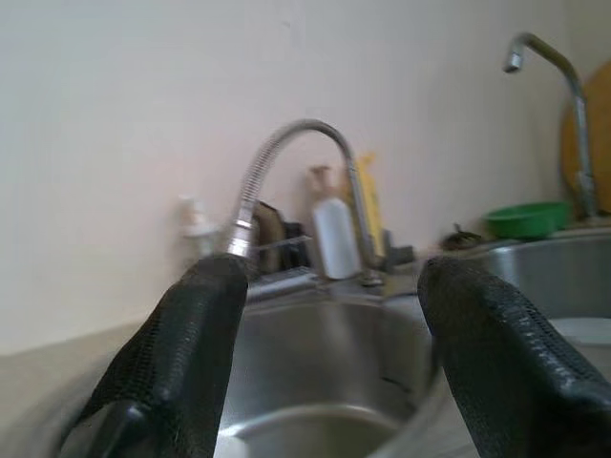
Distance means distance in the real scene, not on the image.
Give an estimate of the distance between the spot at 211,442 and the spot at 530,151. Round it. 91 centimeters
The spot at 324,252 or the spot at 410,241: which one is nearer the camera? the spot at 324,252
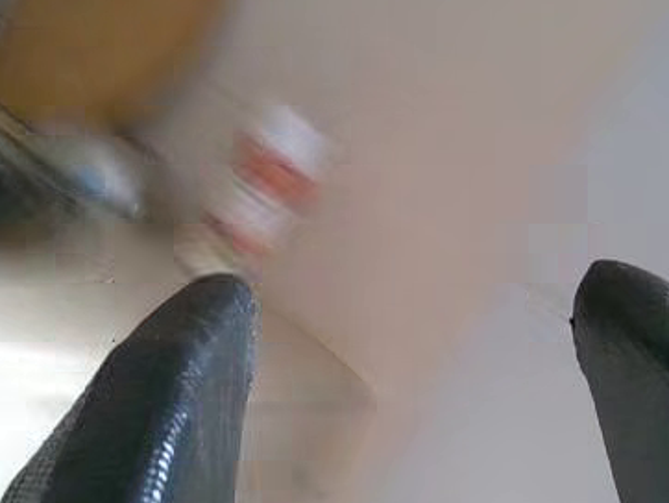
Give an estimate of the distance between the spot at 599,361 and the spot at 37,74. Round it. 84 centimeters
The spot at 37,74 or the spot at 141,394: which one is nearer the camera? the spot at 141,394
